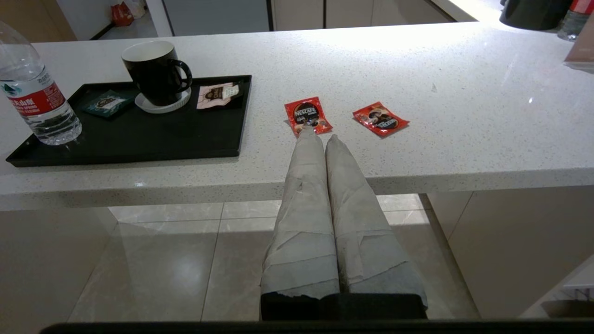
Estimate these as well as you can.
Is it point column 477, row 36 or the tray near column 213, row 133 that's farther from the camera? Point column 477, row 36 is further away.
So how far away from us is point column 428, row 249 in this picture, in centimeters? Somewhere near 129.1 centimeters.
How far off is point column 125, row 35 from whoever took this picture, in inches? It's 138.0 inches away.
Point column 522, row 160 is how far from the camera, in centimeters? Looks like 44.4 centimeters.
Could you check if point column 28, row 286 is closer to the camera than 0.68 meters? No
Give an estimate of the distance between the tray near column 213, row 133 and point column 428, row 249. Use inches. 44.4 inches
